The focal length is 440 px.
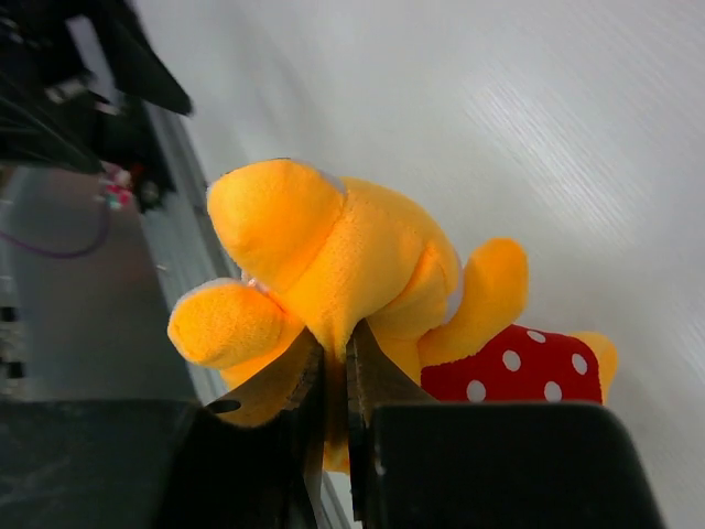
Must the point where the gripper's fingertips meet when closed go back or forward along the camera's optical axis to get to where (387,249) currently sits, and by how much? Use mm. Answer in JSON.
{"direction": "back", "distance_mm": 23}

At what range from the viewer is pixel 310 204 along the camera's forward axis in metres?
0.118

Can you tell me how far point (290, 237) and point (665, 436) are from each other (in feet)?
0.855

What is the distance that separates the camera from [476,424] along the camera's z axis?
3.3cm

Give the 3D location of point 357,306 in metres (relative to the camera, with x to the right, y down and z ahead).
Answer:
(0.001, 0.011, 0.121)

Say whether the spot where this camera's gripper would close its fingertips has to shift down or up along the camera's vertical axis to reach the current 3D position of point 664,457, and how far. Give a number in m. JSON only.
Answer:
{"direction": "down", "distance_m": 0.091}

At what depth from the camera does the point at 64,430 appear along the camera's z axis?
33 millimetres

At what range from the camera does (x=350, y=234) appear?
0.397 feet

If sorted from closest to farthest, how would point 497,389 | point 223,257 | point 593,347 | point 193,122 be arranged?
point 497,389 → point 593,347 → point 223,257 → point 193,122

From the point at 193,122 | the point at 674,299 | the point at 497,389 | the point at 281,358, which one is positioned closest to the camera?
the point at 281,358

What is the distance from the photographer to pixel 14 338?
0.792 meters

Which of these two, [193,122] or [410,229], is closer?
[410,229]

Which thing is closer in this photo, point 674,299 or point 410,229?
point 410,229

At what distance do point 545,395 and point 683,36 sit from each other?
247mm

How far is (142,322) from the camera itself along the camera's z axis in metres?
0.588

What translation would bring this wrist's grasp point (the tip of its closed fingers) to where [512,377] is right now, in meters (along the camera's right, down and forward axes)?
(0.066, 0.023, 0.018)

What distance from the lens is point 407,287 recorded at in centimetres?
13.3

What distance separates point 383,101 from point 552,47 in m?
0.142

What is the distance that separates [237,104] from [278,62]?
0.240 ft

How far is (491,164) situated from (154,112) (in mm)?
490

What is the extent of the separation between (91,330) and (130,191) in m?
0.232

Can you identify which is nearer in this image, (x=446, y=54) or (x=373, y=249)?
(x=373, y=249)

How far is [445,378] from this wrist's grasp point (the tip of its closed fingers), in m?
0.043

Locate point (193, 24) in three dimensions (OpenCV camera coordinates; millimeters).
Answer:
(-220, -330, 586)

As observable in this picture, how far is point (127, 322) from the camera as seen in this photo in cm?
61.4

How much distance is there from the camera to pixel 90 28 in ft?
0.976

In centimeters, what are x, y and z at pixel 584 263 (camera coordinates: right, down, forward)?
(15.0, -0.2, 28.3)
